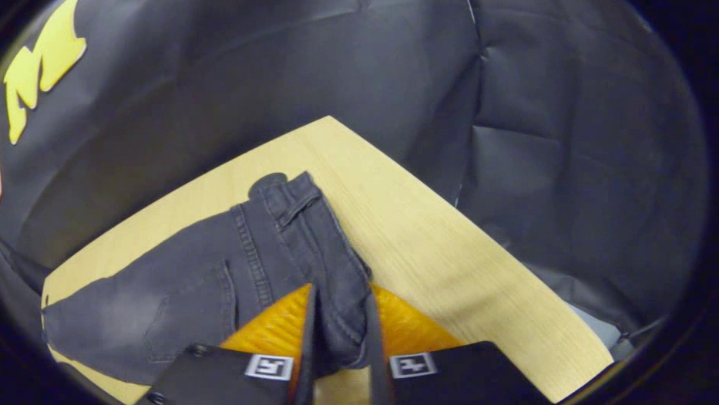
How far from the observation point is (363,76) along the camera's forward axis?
0.406 m

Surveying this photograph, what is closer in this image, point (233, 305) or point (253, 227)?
point (233, 305)

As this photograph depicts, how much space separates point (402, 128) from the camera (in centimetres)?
48.9

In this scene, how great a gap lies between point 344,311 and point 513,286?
98 mm

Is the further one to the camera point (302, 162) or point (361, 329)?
point (302, 162)

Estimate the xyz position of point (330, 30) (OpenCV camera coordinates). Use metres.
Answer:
(-0.042, -0.342, 0.332)

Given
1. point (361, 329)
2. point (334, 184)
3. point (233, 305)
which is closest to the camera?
point (361, 329)

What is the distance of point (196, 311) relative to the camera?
0.456 feet

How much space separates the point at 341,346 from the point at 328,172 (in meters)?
0.201

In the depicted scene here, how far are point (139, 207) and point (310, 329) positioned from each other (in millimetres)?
502

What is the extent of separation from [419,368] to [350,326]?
0.191 ft

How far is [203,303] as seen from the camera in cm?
14.5

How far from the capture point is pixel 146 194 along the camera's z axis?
0.349 metres

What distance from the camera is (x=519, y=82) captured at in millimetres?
421

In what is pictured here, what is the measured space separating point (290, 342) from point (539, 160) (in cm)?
70.3

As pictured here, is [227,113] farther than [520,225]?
No

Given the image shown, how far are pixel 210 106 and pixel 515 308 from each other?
0.470 meters

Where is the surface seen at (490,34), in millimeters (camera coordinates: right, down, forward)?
(312, -420, 371)

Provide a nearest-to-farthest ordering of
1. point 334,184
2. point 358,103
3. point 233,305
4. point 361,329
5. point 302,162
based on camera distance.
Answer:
point 361,329, point 233,305, point 334,184, point 302,162, point 358,103

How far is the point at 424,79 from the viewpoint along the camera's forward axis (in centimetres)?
43.5

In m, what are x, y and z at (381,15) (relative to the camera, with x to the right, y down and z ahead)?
(0.053, -0.394, 0.333)

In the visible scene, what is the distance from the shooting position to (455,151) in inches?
24.84

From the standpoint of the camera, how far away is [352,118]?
0.452 meters
